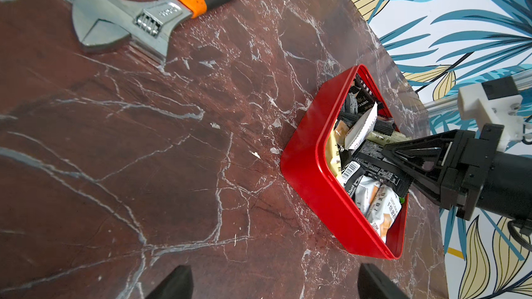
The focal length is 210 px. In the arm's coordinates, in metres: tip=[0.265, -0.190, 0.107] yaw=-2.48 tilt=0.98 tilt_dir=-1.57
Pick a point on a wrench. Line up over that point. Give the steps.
Wrench: at (128, 23)
Where the gripper would land: (192, 248)
Offset right in the image ≈ -0.064 m
Offset up in the image ≈ 0.149 m
Image right, in the arm's axes = (cos(yaw), sin(yaw)) = (cos(-2.48), sin(-2.48)) = (-0.789, -0.614)
Image up, in the arm's axes = (-sin(yaw), cos(yaw)) = (0.614, -0.789)
Move = offset right × image right + offset up × image up = -0.064 × (-0.789, -0.614) + 0.149 × (0.614, -0.789) = (0.142, -0.078) m
Goal = tip + move = (0.265, -0.190) + (0.142, -0.078) = (0.407, -0.268) m
Distance to move = √(0.142² + (-0.078)²) = 0.162 m
Already lined up (within 0.02 m)? 0.162 ≥ 0.02, so no
